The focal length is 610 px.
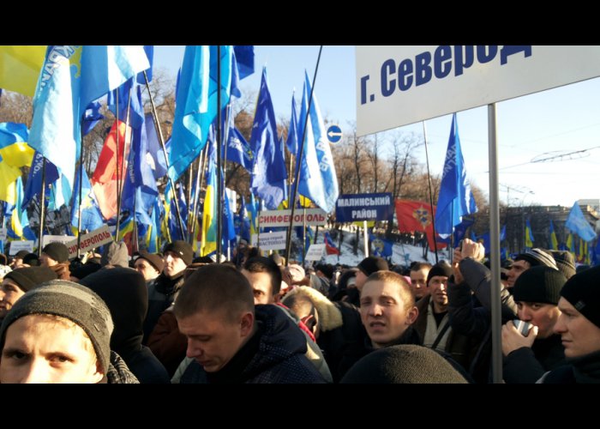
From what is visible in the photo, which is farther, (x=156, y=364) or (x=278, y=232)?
(x=278, y=232)

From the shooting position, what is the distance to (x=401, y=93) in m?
3.49

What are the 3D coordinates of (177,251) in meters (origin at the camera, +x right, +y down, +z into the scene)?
(-1.19, 0.36, 5.93)

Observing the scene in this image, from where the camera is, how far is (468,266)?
161 inches

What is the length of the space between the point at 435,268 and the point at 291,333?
2.89 meters

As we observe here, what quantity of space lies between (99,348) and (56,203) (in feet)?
49.3

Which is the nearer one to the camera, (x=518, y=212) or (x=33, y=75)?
(x=33, y=75)

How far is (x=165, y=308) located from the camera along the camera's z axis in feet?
16.7

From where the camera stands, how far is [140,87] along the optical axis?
14648mm

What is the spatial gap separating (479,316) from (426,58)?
5.87 feet

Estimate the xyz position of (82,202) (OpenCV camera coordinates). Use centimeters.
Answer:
(-651, -35, 1820)

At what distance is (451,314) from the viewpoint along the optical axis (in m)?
4.07

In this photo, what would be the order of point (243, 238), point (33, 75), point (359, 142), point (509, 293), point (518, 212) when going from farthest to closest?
point (518, 212) > point (359, 142) > point (243, 238) > point (33, 75) > point (509, 293)

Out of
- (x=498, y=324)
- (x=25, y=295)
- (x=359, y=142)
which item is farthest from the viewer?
(x=359, y=142)

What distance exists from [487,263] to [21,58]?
7.78 meters

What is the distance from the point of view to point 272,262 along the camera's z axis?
14.8 feet

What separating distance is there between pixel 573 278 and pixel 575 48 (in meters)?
0.96

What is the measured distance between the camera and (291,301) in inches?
176

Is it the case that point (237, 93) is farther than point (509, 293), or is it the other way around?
point (237, 93)

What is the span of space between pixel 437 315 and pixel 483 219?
6284 cm

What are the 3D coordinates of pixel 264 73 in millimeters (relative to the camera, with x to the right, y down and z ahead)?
(-849, -3365, 14508)

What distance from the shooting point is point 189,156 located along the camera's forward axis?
30.9 ft

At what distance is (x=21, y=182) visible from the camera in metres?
23.0
